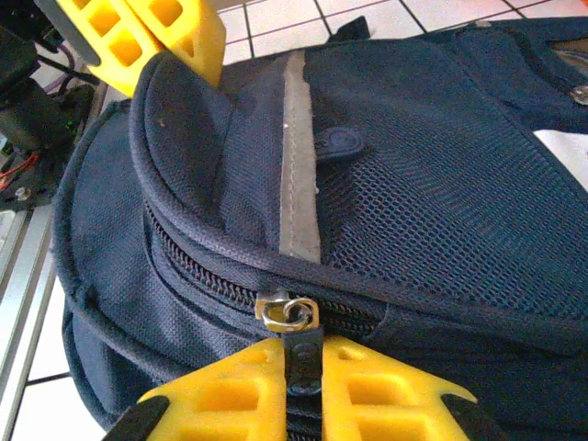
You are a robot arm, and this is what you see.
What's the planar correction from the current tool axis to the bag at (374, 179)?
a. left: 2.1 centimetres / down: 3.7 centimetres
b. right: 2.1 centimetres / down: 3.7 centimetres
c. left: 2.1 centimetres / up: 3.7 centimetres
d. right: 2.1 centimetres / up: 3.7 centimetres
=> d.
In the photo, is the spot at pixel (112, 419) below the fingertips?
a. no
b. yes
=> b.
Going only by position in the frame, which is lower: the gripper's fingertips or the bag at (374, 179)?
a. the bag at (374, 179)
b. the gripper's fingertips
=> b.
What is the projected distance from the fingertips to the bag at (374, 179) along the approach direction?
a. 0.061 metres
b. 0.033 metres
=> b.
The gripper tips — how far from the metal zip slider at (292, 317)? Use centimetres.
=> 2.0 centimetres
